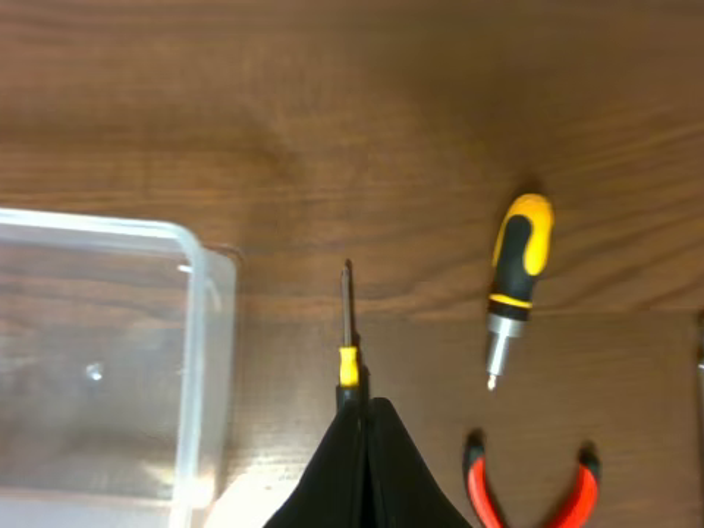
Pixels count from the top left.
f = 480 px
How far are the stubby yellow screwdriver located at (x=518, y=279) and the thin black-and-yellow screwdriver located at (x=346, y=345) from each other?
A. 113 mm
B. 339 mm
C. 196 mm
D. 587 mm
A
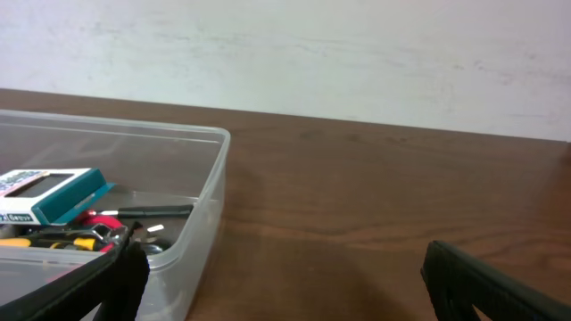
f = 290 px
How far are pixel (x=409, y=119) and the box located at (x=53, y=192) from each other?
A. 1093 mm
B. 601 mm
B
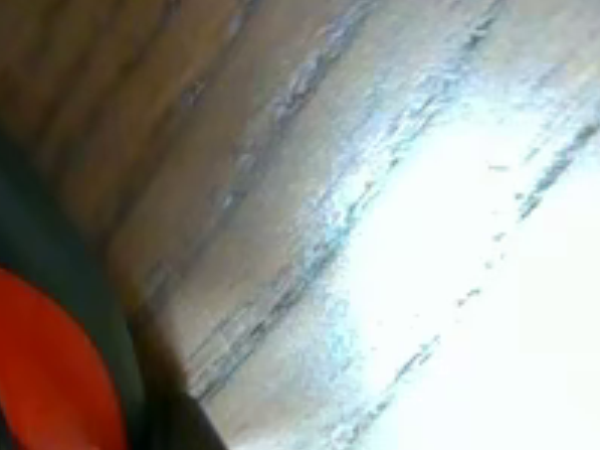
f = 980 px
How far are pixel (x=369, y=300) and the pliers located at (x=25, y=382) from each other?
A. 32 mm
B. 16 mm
A
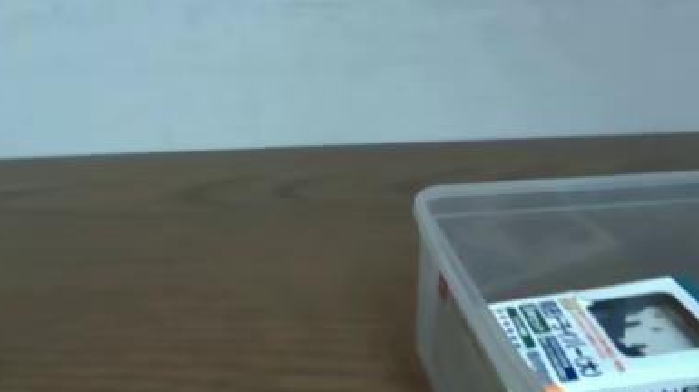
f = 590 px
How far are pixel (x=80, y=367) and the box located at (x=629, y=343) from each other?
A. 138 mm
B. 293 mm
B
